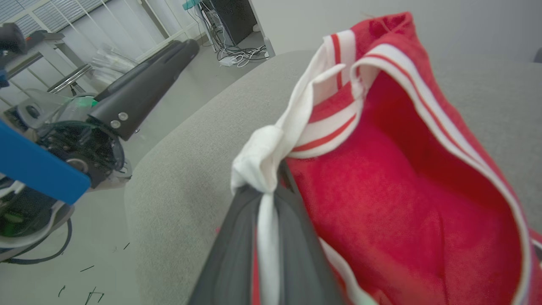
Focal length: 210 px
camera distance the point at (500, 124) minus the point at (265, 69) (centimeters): -31.2
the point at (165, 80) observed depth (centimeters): 13.8
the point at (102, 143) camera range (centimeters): 12.2
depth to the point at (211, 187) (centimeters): 25.9
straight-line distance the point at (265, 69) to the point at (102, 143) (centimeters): 42.4
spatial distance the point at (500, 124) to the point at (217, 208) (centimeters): 28.8
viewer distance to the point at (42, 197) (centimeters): 11.9
